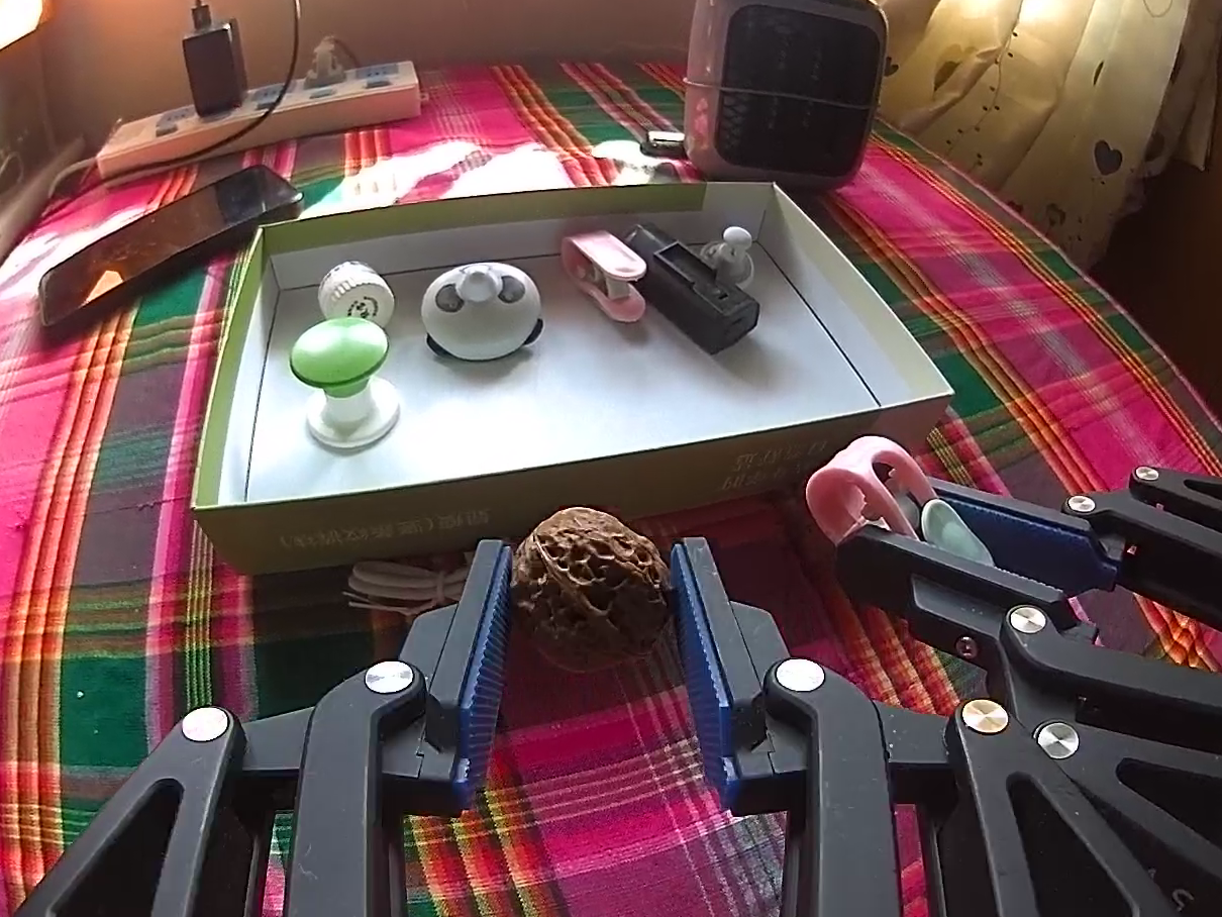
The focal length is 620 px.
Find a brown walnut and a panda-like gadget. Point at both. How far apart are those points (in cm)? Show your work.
Brown walnut: pixel (591, 597), depth ≈ 10.4 cm
Panda-like gadget: pixel (482, 311), depth ≈ 22.8 cm
Offset across the image ≈ 7.8 cm
Depth offset = 22.8 - 10.4 = 12.4 cm
Total distance = sqrt(offset across the image^2 + depth offset^2) = sqrt(7.8^2 + 12.4^2) = 14.6 cm
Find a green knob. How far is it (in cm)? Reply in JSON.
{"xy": [340, 370], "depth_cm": 18.2}
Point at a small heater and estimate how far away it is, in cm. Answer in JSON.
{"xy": [783, 82], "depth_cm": 30.5}
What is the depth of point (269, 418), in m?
0.204
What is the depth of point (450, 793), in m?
0.066
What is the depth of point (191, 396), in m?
0.213
